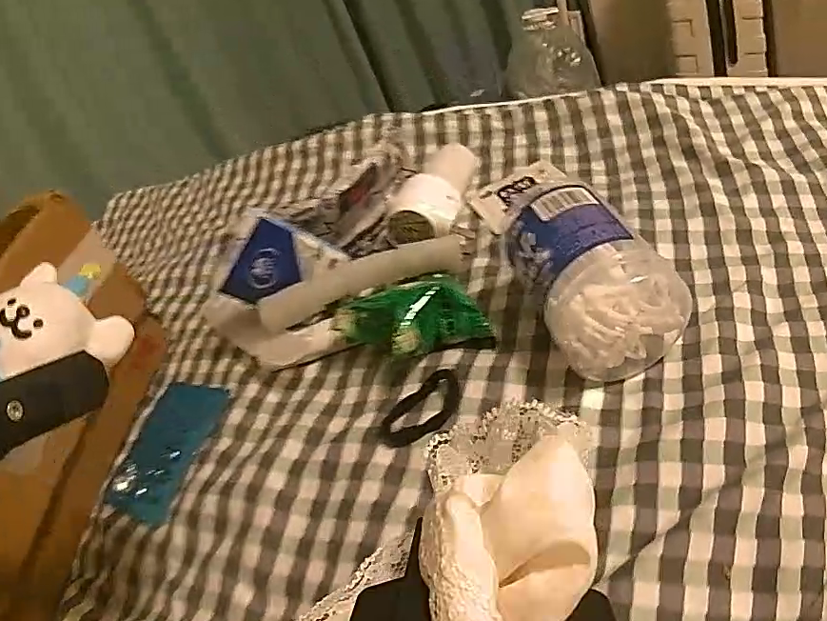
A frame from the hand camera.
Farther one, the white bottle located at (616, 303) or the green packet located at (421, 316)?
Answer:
the green packet
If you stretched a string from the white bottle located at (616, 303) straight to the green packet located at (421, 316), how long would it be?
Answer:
96 mm
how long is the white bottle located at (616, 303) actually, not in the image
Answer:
102 mm
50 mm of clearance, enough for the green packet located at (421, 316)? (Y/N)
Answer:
Y
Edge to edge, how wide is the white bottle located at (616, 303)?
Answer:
54 mm
